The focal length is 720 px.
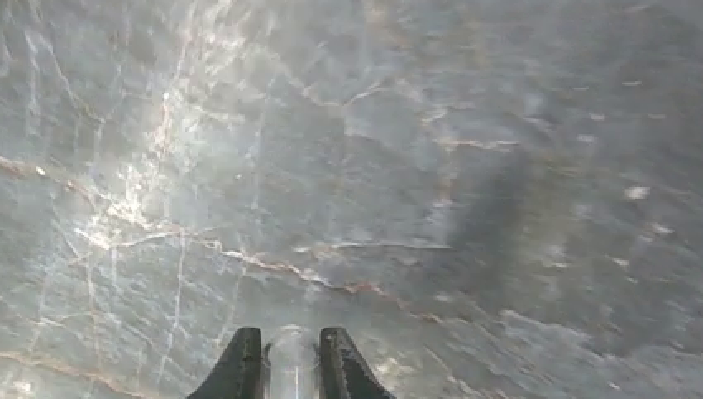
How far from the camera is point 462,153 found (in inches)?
6.45

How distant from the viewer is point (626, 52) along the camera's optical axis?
15.6cm

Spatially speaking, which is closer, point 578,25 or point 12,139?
point 578,25

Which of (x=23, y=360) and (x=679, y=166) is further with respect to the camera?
(x=23, y=360)

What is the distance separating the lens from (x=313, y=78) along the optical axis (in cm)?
16.4

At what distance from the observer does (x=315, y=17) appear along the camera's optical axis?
16.2 cm

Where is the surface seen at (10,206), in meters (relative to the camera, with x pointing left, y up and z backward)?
(0.088, -0.002, -0.180)

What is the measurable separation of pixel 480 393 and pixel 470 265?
3.3 centimetres

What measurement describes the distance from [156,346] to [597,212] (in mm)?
113

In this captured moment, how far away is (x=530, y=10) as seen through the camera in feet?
0.513

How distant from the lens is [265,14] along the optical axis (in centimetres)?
16.3

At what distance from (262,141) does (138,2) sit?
43mm

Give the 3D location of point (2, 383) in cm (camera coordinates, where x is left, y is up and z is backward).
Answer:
(9.8, -5.2, -19.1)

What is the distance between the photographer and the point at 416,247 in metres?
0.169

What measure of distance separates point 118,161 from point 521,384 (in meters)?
0.113

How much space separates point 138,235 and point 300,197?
0.142 ft

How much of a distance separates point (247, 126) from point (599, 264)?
8.7 centimetres

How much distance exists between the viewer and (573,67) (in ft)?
0.517

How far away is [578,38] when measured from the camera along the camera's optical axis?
15.6 centimetres

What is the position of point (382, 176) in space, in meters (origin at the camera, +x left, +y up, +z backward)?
(-0.007, 0.005, -0.167)
